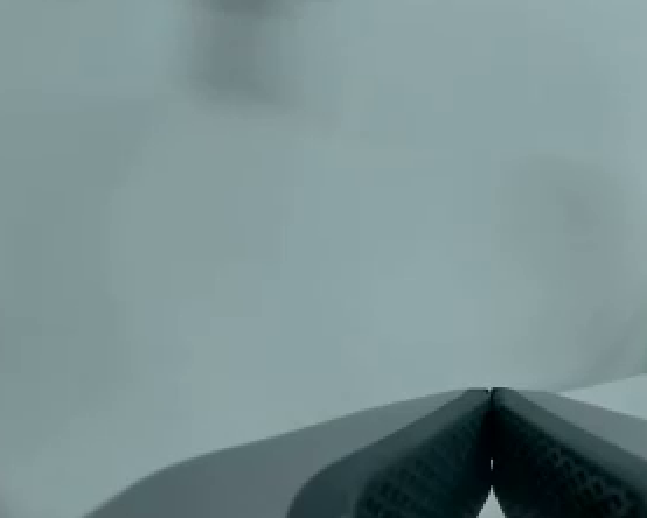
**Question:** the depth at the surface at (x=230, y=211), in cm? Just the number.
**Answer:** 40.1

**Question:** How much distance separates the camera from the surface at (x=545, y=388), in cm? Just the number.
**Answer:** 44.8

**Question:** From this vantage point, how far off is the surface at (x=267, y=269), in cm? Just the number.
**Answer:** 41.0

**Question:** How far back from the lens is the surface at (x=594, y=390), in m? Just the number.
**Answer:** 0.318

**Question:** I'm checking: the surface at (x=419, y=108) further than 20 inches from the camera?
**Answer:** No

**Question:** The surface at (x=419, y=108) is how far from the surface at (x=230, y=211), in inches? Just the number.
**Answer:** 9.4

